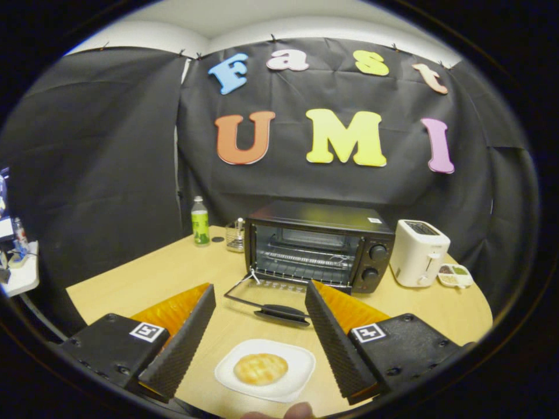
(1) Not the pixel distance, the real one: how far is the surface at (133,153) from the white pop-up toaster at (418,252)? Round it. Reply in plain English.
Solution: Between the surface at (133,153) and the white pop-up toaster at (418,252), the distance is 48 in.
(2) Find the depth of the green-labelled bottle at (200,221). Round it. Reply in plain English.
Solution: The green-labelled bottle at (200,221) sits 24 in from the camera.
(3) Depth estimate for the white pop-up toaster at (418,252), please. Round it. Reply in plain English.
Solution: The white pop-up toaster at (418,252) has a depth from the camera of 15 in.
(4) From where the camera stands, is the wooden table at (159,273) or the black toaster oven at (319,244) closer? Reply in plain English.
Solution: Of the two, the wooden table at (159,273) and the black toaster oven at (319,244), the one nearest the camera is the wooden table.
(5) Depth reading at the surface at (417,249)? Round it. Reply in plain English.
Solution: The surface at (417,249) lies at roughly 15 in from the camera.
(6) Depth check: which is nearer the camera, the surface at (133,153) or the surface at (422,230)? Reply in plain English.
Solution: Looking at the surface at (133,153) and the surface at (422,230), what sits nearer the lens is the surface at (422,230).
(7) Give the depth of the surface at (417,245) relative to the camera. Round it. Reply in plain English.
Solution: Seen from the camera, the surface at (417,245) lies at a depth of 15 in.
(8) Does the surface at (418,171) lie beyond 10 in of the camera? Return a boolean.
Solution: true
